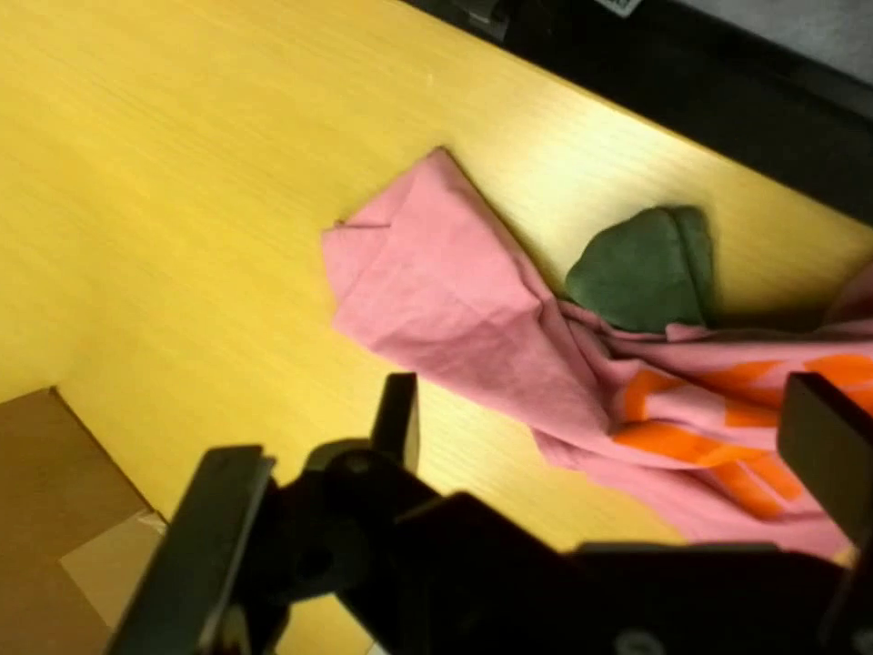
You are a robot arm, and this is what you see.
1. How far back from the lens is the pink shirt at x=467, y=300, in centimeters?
Somewhere near 40.3 cm.
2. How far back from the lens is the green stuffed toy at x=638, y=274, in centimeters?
Roughly 36.1 cm from the viewpoint.
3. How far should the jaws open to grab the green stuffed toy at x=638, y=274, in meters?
About 0.077 m.
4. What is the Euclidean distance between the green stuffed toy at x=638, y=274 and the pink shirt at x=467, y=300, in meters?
roughly 0.103 m
